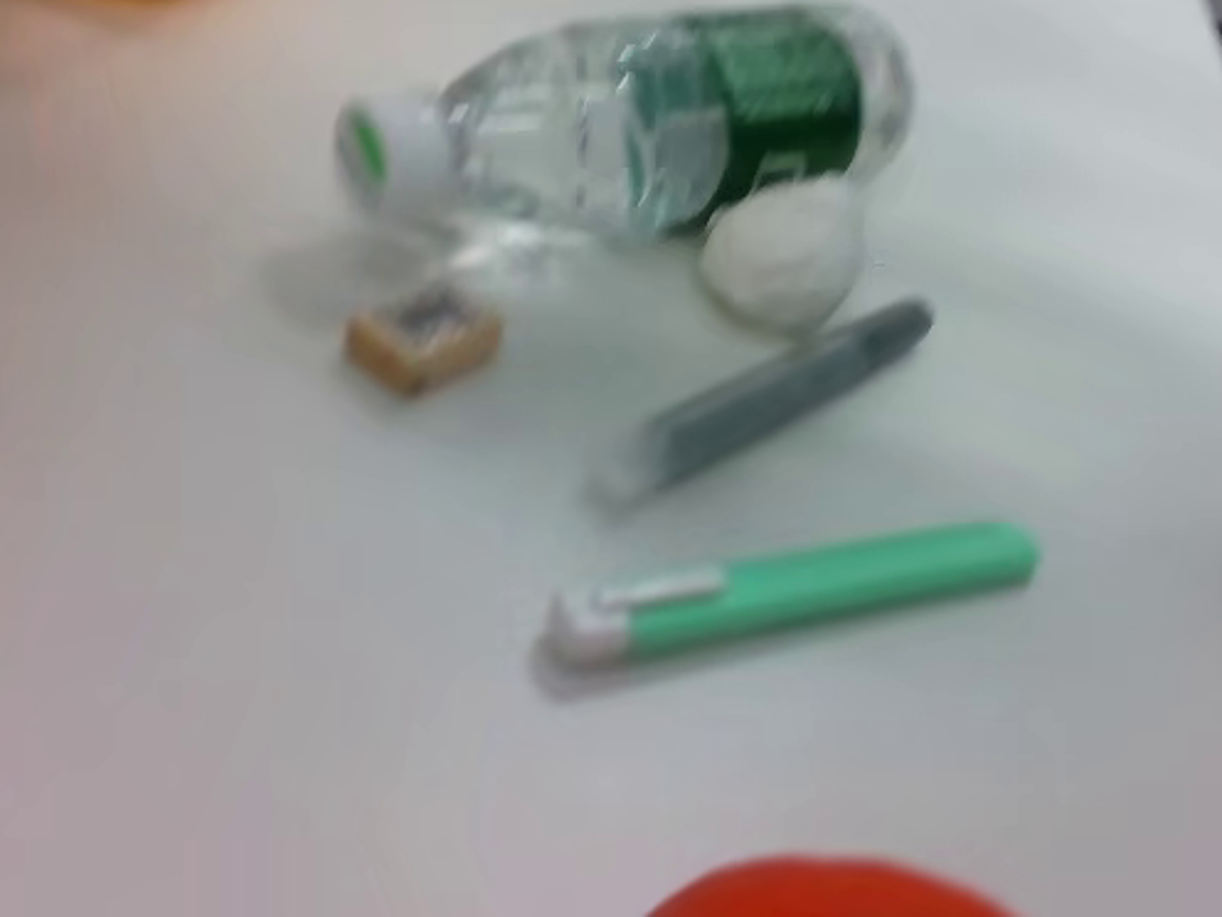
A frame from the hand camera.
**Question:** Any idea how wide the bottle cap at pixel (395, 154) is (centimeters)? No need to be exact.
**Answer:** 3 centimeters.

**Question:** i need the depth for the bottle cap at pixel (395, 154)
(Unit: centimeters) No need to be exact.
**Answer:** 36 centimeters.

